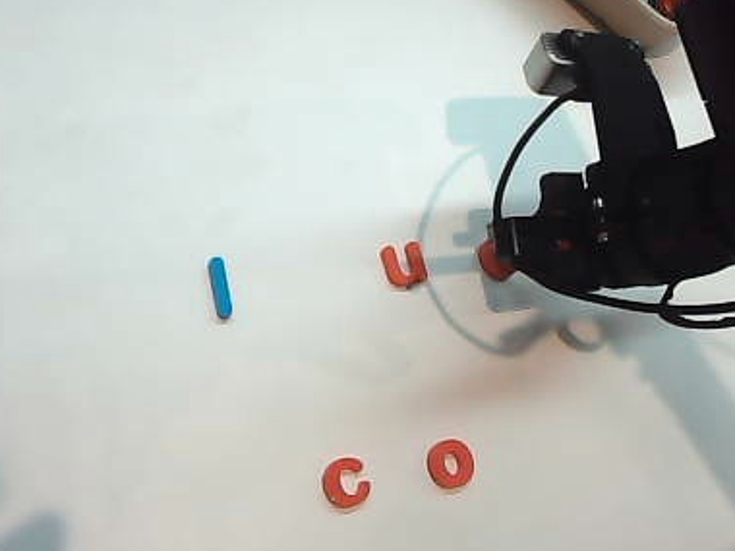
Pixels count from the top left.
Question: In this picture, how far from the camera is the surface at (304, 316)?
[A] 37.7 inches
[B] 18.2 inches
[C] 26.2 inches
Answer: B

Question: Estimate depth: the surface at (246, 418).
[A] 11.5 inches
[B] 25.7 inches
[C] 17.2 inches
Answer: C

Question: How far from the camera would you say the surface at (271, 528) is?
[A] 9.9 inches
[B] 28.1 inches
[C] 16.7 inches
[D] 5.9 inches
Answer: C

Question: the surface at (677, 252) vs the surface at (443, 219), which is further away
[A] the surface at (677, 252)
[B] the surface at (443, 219)
Answer: B

Question: Depth estimate for the surface at (26, 43), please.
[A] 18.3 inches
[B] 26.5 inches
Answer: A

